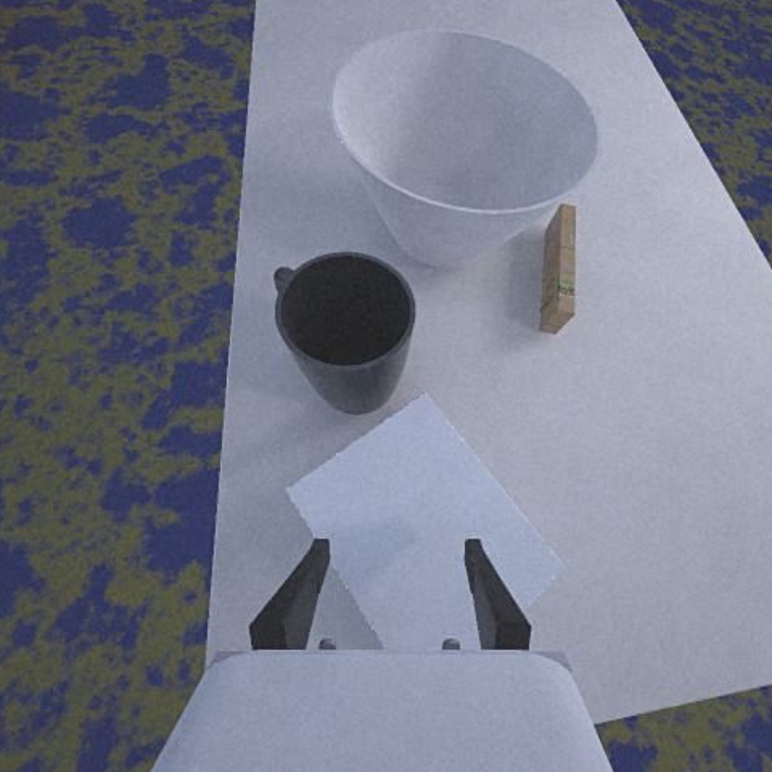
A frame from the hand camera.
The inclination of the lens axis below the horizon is 69°.
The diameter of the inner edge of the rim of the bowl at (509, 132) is 184mm.
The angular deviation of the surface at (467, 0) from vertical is 90°.
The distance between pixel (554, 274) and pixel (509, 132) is 133mm.
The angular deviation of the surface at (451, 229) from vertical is 23°.
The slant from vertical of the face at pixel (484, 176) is 25°.
